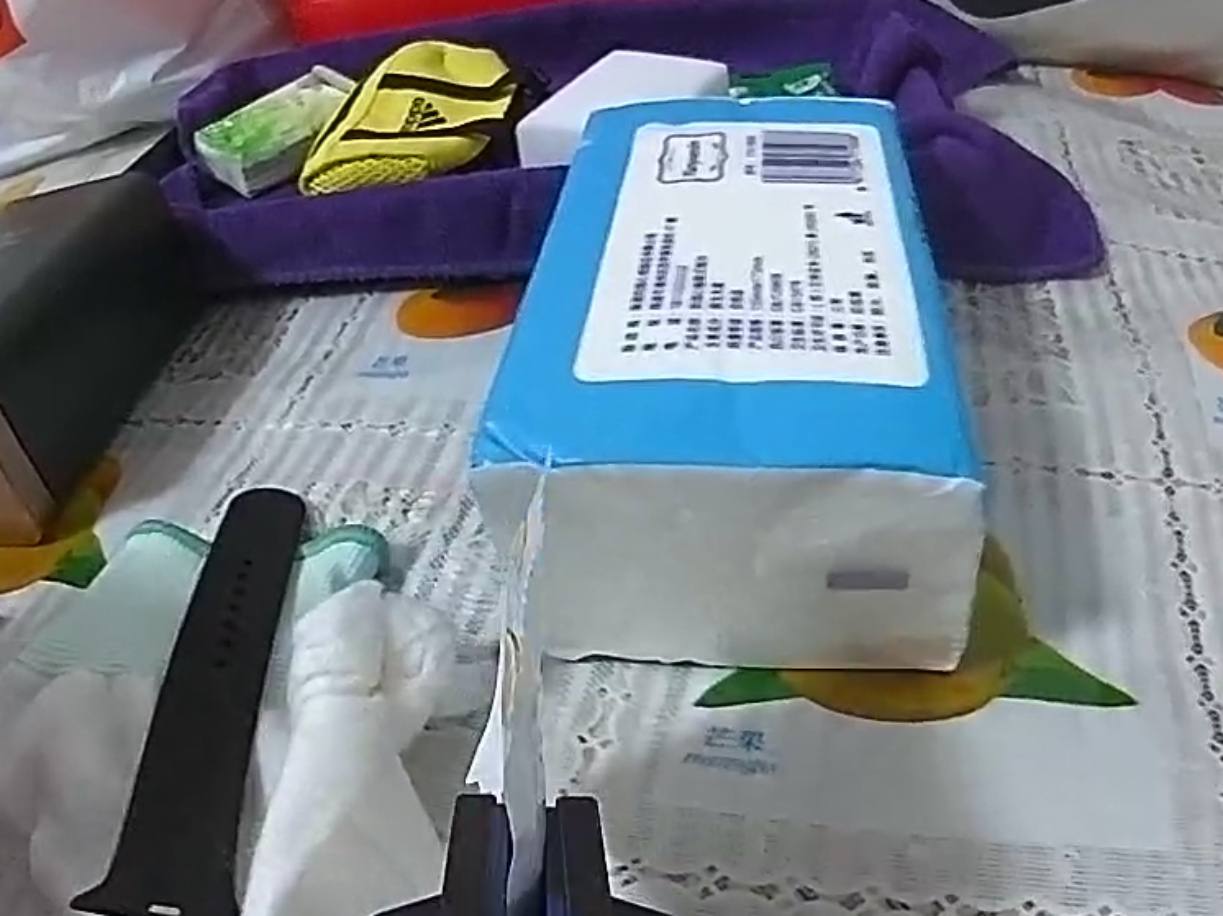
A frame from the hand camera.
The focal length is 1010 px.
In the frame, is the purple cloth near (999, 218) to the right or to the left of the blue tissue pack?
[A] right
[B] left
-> A
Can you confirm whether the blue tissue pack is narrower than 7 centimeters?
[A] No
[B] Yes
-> A
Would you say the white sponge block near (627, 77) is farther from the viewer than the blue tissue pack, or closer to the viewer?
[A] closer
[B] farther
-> B
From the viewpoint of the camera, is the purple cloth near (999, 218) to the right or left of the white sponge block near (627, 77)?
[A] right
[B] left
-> A
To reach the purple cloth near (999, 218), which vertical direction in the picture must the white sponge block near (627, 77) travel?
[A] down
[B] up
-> A
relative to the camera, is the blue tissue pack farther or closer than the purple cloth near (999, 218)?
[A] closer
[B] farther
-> A
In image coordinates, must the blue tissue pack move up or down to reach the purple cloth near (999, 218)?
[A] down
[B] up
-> B
